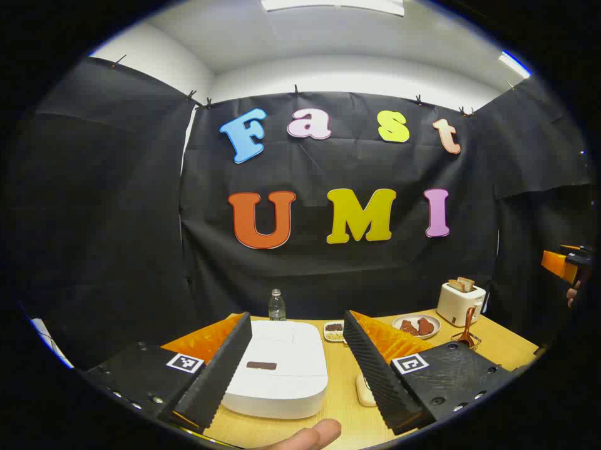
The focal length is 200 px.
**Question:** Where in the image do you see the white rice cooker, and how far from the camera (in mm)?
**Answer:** 277,369, 245 mm

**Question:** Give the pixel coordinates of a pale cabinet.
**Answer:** No pale cabinet visible.

